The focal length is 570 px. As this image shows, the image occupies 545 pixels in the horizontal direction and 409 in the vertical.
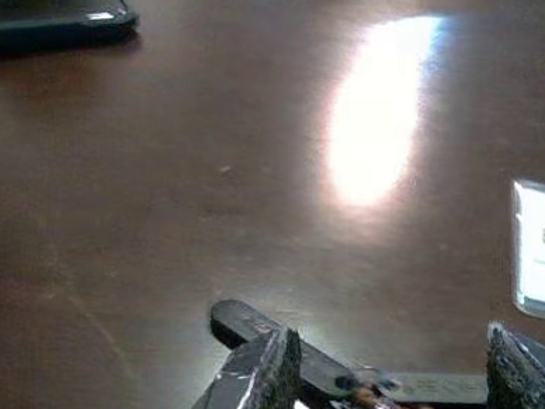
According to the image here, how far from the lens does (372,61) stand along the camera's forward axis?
289mm

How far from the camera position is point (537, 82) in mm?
276

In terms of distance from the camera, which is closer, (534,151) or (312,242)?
(312,242)

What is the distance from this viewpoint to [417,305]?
158 mm

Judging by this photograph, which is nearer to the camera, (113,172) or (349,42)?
(113,172)

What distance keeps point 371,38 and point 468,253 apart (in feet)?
0.557

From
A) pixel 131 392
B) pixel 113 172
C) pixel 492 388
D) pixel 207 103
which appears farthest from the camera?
pixel 207 103

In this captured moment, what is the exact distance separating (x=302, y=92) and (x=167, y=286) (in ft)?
0.426

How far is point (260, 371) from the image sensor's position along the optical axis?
0.299ft

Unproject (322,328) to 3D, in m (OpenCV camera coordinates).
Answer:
(0.013, 0.033, 0.150)

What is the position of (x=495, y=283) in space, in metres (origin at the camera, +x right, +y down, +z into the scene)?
(0.067, 0.024, 0.167)

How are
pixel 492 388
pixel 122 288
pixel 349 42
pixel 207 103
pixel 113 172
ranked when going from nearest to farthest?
pixel 492 388 → pixel 122 288 → pixel 113 172 → pixel 207 103 → pixel 349 42

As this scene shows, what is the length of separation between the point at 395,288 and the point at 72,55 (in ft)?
0.662

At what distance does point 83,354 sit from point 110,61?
0.573 feet

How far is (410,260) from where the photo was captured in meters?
0.172

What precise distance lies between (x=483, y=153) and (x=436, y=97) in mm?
47

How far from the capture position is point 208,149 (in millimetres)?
220

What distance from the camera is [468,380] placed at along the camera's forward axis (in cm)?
13.4

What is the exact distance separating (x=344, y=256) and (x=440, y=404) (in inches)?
2.22

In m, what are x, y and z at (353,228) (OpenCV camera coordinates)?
(0.026, 0.008, 0.184)

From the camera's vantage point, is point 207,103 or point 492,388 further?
point 207,103

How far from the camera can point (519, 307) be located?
159 mm

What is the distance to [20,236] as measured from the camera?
0.177 metres
